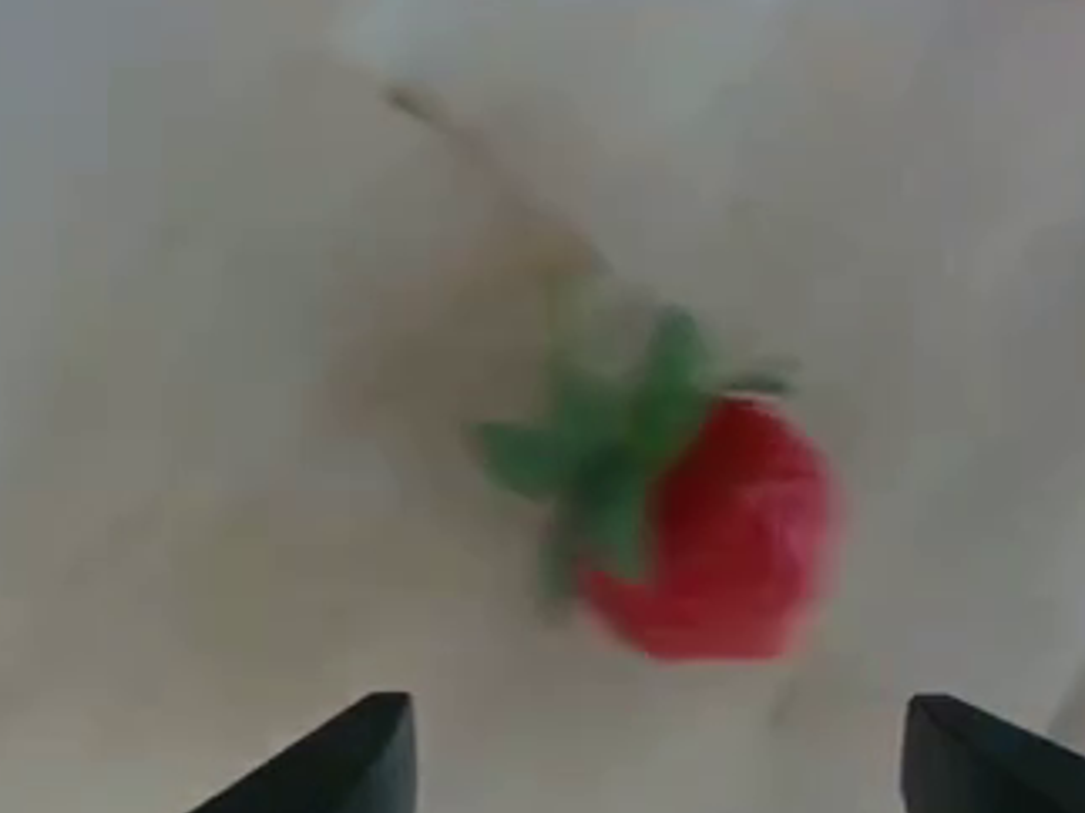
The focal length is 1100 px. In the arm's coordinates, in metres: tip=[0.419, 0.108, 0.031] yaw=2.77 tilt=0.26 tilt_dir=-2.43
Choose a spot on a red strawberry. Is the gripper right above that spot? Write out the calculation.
Red strawberry: pixel (683, 532)
Where the gripper would land: (632, 659)
Offset right in the picture: about 0.003 m
Offset up in the picture: about 0.019 m
Picture right, in the arm's axes = (cos(yaw), sin(yaw)) = (cos(2.77), sin(2.77)) = (-0.932, 0.363)
Picture up, in the arm's axes = (-sin(yaw), cos(yaw)) = (-0.363, -0.932)
Move = offset right * picture right + offset up * picture up = 0.003 * (-0.932, 0.363) + 0.019 * (-0.363, -0.932) = (-0.010, -0.017) m
Target = tip + move = (0.419, 0.108) + (-0.010, -0.017) = (0.409, 0.091) m
Length of the move = sqrt((-0.010)^2 + (-0.017)^2) = 0.01972 m
Lined up (within 0.02 m)? 0.01972 < 0.02, so yes
